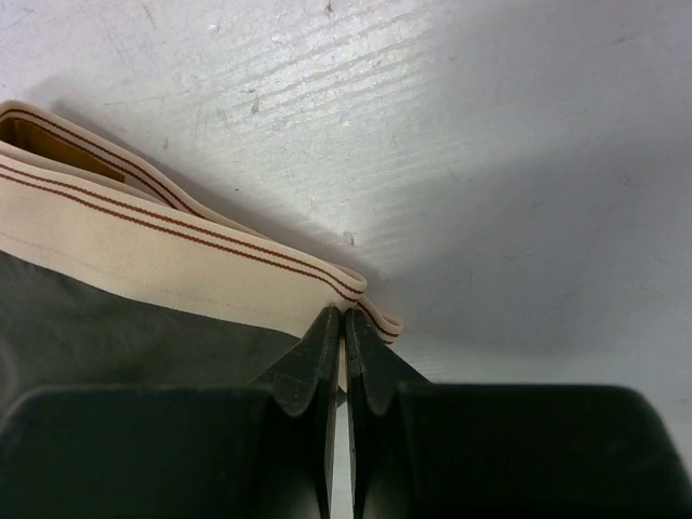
Is the spot at (28, 291) or the red-striped beige waistband near (195, 254) the nearer one? Tell me briefly.
Answer:
Closer: the red-striped beige waistband near (195, 254)
Is the spot at (381, 198) or the spot at (209, 355) the nearer one? Tell me briefly.
Answer:
Closer: the spot at (381, 198)
Is the spot at (551, 274) or the spot at (149, 268) the nearer one? Tell me briefly.
Answer:
Closer: the spot at (551, 274)
Is the spot at (342, 53) or the spot at (327, 279) the nearer one? Tell me briefly.
Answer:
Closer: the spot at (342, 53)
Estimate the true distance between the spot at (149, 268) and the red-striped beige waistband near (195, 254). Tell me briefly.
Answer:
Best guess: 0.8 inches.
